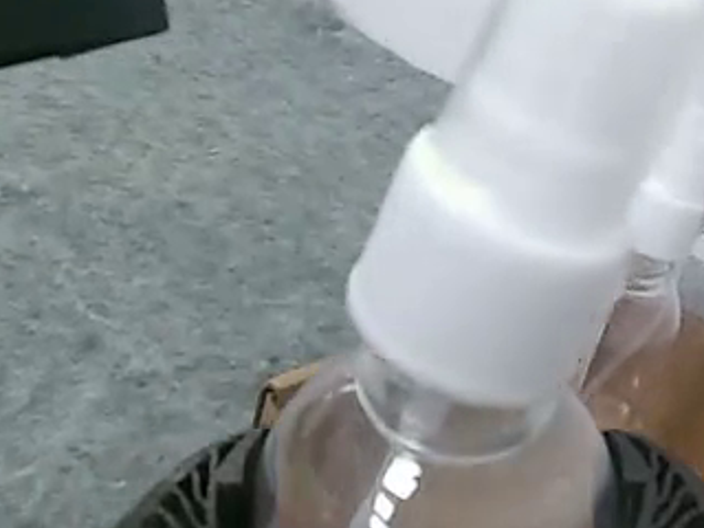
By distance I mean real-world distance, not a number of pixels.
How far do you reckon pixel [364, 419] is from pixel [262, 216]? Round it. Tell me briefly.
The straight-line distance between pixel [364, 419] and pixel [262, 216] is 39 cm.

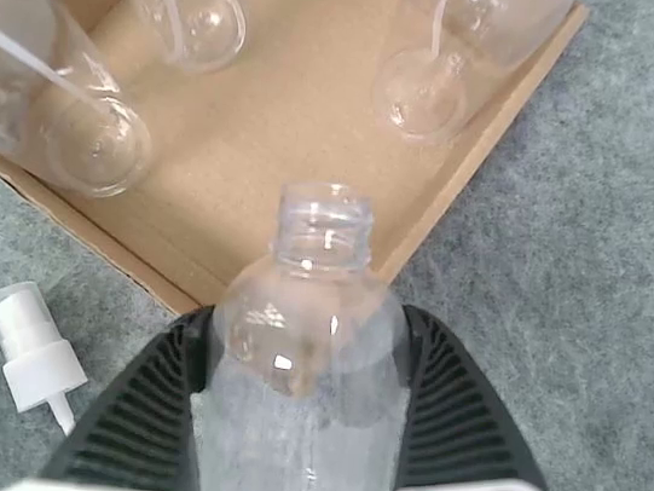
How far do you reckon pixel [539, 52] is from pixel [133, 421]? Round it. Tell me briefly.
The straight-line distance between pixel [539, 52] and pixel [133, 421] is 16 cm.

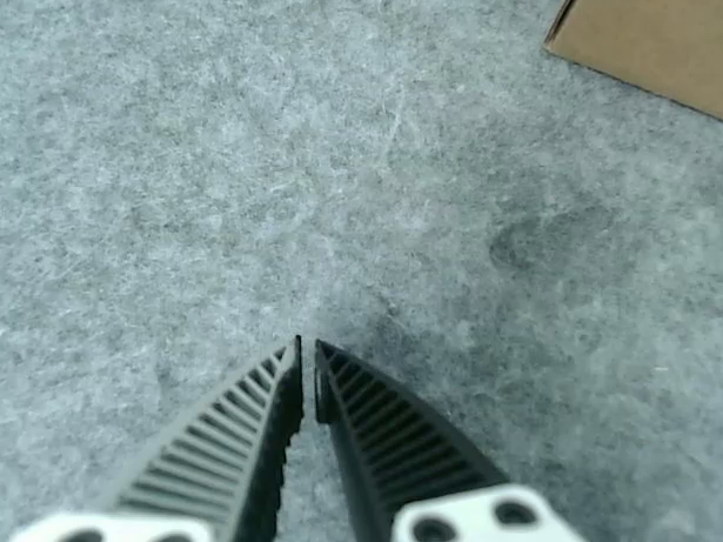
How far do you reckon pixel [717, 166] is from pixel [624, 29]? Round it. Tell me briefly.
The straight-line distance between pixel [717, 166] and pixel [624, 29] is 6 cm.

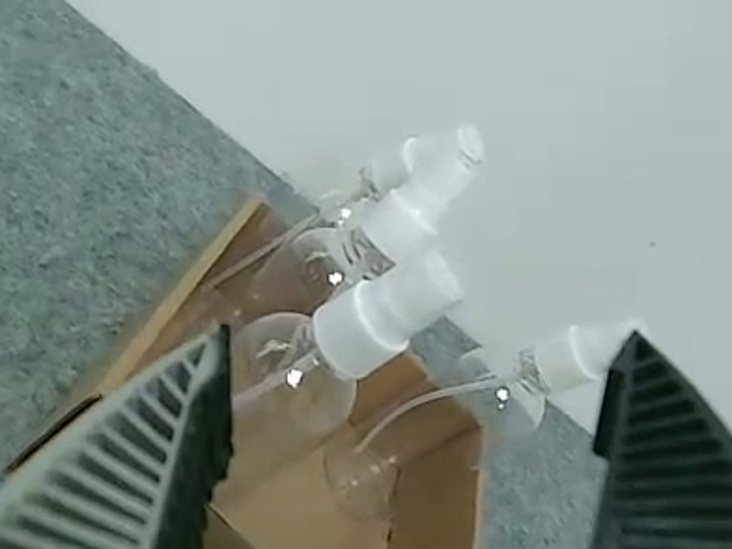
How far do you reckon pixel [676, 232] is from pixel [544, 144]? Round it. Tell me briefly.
The straight-line distance between pixel [676, 232] and pixel [544, 144] is 12 cm.

